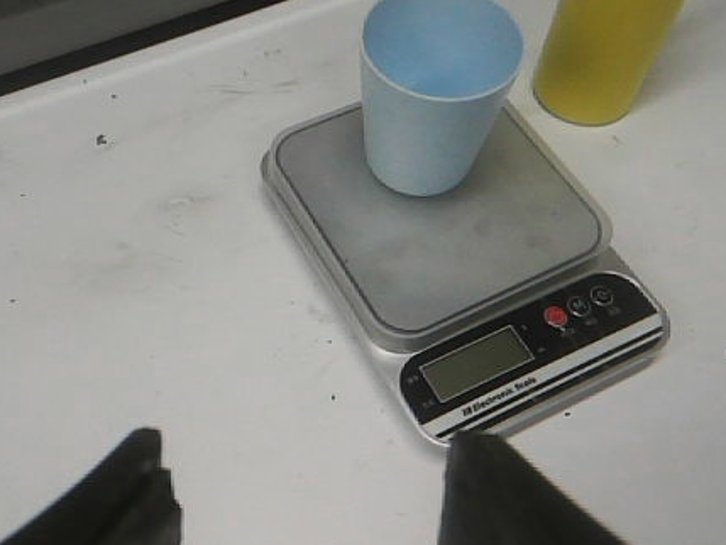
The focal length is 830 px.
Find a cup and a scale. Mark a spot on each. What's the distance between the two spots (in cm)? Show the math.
Cup: pixel (440, 53), depth: about 41.9 cm
Scale: pixel (493, 302), depth: about 40.6 cm
Gap in the image plane: about 12.7 cm
Depth gap = 41.9 - 40.6 = 1.3 cm
Distance = sqrt(gap in the image plane^2 + depth gap^2) = sqrt(12.7^2 + 1.3^2) = 12.8 cm
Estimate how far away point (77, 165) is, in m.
0.487
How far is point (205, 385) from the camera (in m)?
0.416
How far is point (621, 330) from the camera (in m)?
0.417
